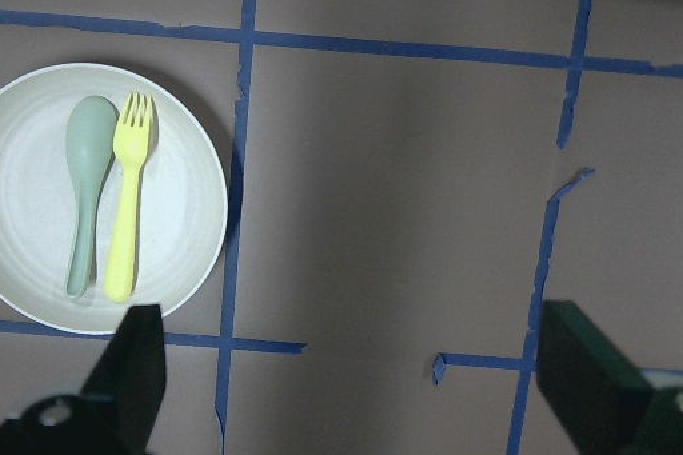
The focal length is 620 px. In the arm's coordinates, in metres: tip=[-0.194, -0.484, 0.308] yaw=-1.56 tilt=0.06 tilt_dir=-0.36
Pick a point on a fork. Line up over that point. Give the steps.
Fork: at (131, 139)
Spot straight below the gripper: (321, 155)
Offset right in the image ~ -0.135 m
Offset up in the image ~ 0.016 m
Image right, in the arm's axes = (cos(yaw), sin(yaw)) = (cos(-1.56), sin(-1.56)) = (0.011, -1.000)
Image up, in the arm's axes = (-sin(yaw), cos(yaw)) = (1.000, 0.011)
Move = offset right * image right + offset up * image up = -0.135 * (0.011, -1.000) + 0.016 * (1.000, 0.011) = (0.015, 0.135) m
New position = tip + move = (-0.194, -0.484) + (0.015, 0.135) = (-0.179, -0.349) m
Length of the move = sqrt(0.015**2 + 0.135**2) = 0.136 m
Lined up before the move (within 0.02 m)? 0.136 >= 0.02, so no
